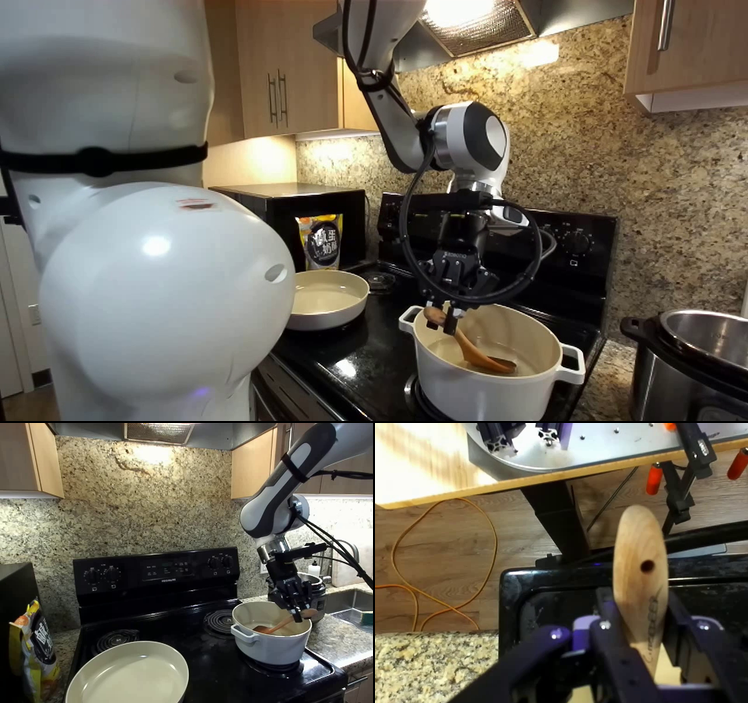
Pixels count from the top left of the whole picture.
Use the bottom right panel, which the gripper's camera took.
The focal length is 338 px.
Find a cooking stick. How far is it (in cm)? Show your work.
Position in the image: (640, 576)
Edges: (613, 592), (668, 592)
Apparent size = 668 - 613 = 55 px
True size ≈ 2.3 cm
Depth = focal length · true size / apparent size = 338 · 2.3 / 55 = 14.1 cm
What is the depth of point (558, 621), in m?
0.347
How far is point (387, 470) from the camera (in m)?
0.427
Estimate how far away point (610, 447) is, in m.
0.389
